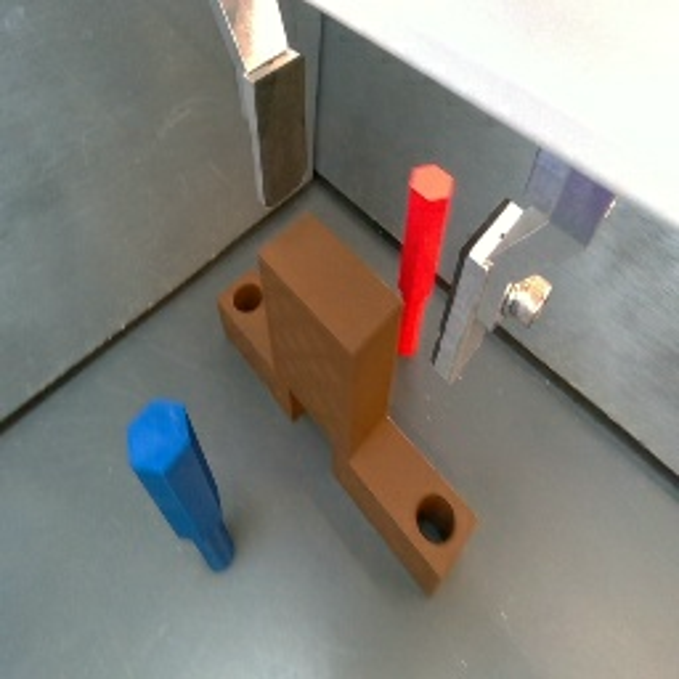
<question>What's the camera depth reading for the point at (340, 266)?</question>
<answer>18.0 centimeters</answer>
<question>What's the extra depth of the point at (584, 399) beyond the point at (611, 70)?</question>
<answer>20.7 centimeters</answer>
<question>Does the camera see the point at (128, 247) from a shorter distance than the point at (332, 88)?</question>
<answer>yes</answer>
<question>Estimate the distance between the camera and the point at (221, 107).</question>
<answer>31.5 centimeters</answer>
<question>is the point at (624, 640) further away than 40 centimeters from cam</question>
<answer>no</answer>
